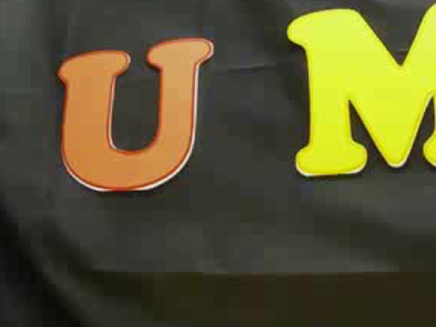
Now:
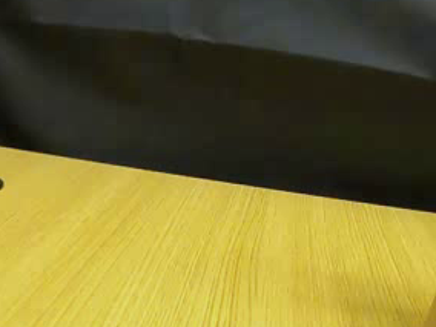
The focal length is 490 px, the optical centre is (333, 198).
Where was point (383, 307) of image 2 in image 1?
out of view
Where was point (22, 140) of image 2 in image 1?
out of view
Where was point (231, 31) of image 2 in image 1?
[241, 259]
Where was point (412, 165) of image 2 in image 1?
out of view
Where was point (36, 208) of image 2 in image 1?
out of view
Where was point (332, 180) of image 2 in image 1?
out of view
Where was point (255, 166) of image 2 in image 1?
out of view
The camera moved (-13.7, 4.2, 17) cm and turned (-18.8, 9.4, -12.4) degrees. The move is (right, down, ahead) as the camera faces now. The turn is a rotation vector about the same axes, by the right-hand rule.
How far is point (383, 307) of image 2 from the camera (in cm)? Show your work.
In image 1: out of view, so can't triangulate
Depth by eye ≈ 35.7 cm
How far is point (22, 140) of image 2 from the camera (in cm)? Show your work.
In image 1: out of view, so can't triangulate
Depth by eye ≈ 54.2 cm
